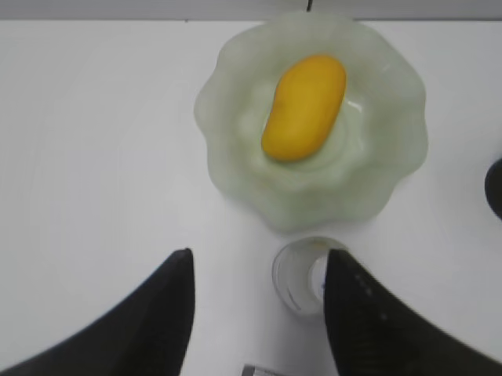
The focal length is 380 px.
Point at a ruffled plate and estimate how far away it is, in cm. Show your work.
Position in the image: (395, 169)
Opposite edges: (203, 136), (425, 100)
Span in pixels = sqrt((425 - 203)**2 + (136 - 100)**2) = 225 px
True span ~ 19.8 cm
Distance = focal length * true span / span in pixels = 380 * 19.8 / 225 = 33.4 cm
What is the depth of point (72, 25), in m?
0.420
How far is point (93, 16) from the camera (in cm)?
42.3
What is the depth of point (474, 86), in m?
0.401
